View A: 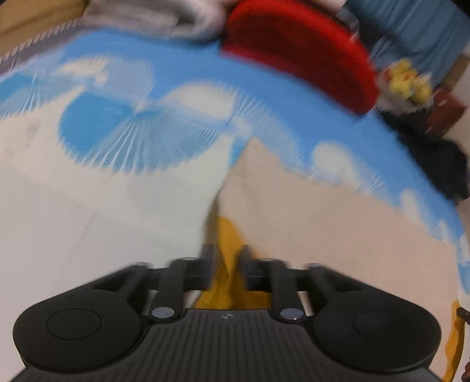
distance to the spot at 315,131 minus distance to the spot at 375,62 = -0.822 m
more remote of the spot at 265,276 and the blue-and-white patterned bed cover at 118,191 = the blue-and-white patterned bed cover at 118,191
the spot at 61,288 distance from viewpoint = 0.145 m
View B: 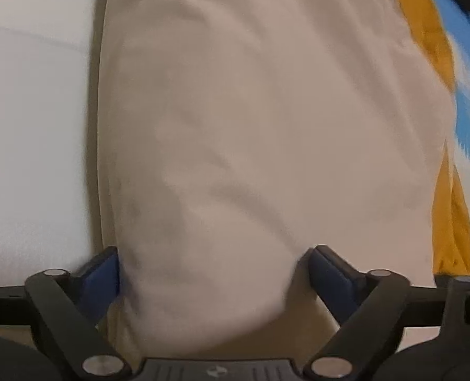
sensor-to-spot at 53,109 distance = 0.179 m
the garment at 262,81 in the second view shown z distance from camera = 0.150 m
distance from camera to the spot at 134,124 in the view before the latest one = 0.290 m
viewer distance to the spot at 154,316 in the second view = 0.132 m
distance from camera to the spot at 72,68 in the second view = 0.190 m
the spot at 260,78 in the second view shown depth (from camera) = 0.150 m
